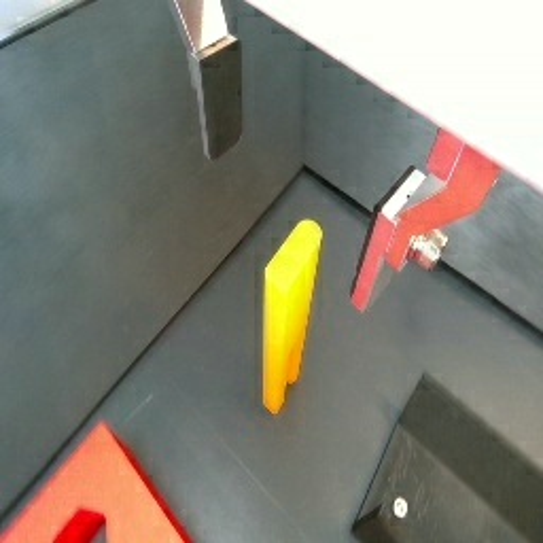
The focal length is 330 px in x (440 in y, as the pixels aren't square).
[request] Distance of point 293,461 from the lens in centimetres? Round it. Digits only.
[reply] 28
[request] Let me know the depth of point 71,331. I need it in centimetres. Round it. Digits only.
[reply] 27
[request] Point 293,461 to point 357,423, how far in centimetres? Round it. Digits only.
[reply] 6
[request] In this image, is point 334,423 over 13 centimetres away from the camera?
[reply] Yes.
